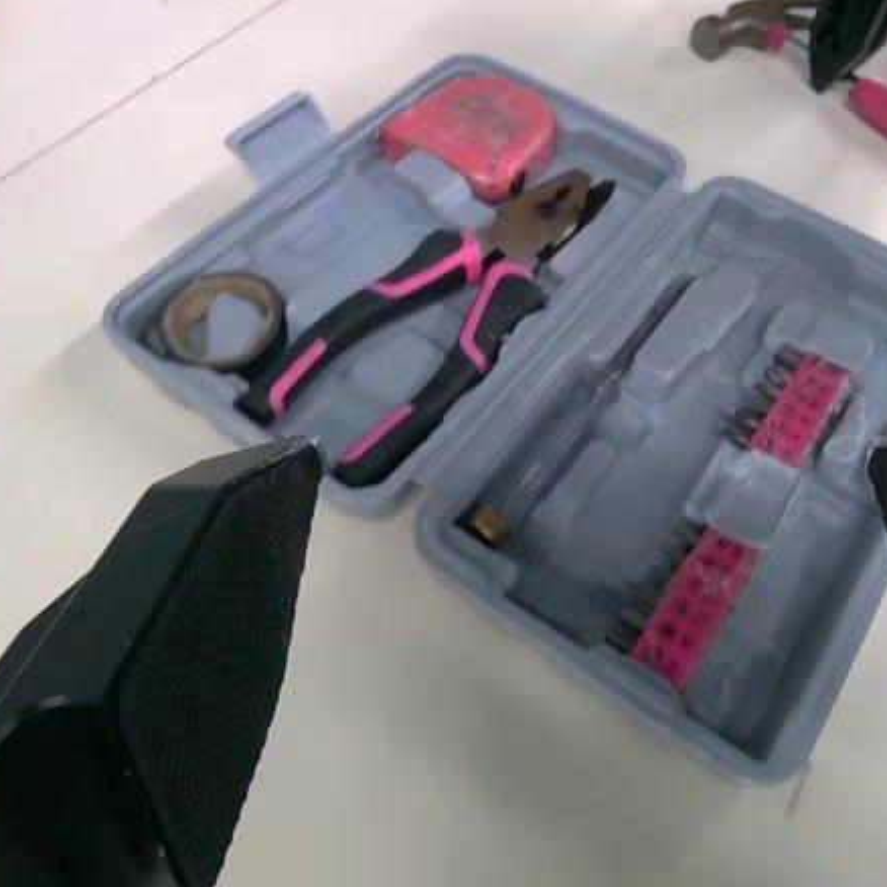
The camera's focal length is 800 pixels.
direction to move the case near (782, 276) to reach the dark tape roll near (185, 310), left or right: left
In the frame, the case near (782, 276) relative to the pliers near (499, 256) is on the right.
